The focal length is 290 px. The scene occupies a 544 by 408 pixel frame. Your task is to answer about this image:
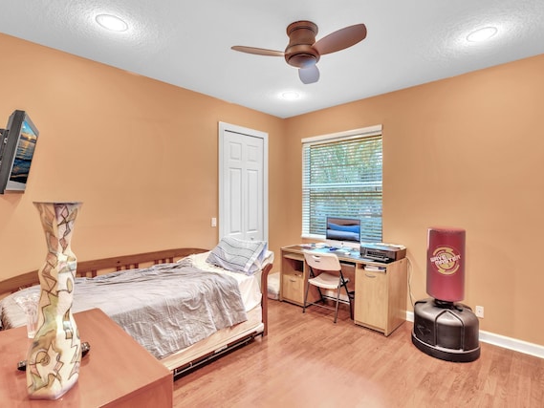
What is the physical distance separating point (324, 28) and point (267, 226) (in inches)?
113

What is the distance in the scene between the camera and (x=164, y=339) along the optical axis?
2.12 metres

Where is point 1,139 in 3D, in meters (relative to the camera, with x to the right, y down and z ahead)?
(-1.66, -0.40, 1.86)

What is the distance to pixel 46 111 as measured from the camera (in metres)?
2.55

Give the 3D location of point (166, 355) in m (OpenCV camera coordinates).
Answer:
(-0.75, 1.09, 2.11)

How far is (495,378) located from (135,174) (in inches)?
146

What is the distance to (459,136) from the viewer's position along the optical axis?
2942 millimetres

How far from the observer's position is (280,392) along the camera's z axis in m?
2.12

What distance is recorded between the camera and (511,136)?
8.67ft

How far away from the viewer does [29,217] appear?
250 cm

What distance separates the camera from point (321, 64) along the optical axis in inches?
109

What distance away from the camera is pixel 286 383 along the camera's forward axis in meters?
2.21

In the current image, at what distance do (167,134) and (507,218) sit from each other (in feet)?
11.8

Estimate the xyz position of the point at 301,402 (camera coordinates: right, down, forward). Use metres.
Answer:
(0.21, 1.38, 2.00)

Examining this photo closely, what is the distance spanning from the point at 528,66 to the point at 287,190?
3.19m

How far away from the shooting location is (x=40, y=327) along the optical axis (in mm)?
933

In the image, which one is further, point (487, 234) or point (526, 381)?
point (487, 234)

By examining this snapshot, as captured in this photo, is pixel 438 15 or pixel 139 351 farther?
pixel 438 15

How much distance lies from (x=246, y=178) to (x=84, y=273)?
7.24ft

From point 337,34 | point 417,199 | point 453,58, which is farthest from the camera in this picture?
point 417,199

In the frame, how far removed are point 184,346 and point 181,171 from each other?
6.37ft

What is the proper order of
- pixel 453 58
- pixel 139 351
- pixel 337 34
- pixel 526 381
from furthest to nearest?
1. pixel 453 58
2. pixel 526 381
3. pixel 337 34
4. pixel 139 351

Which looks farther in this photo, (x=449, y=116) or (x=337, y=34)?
(x=449, y=116)
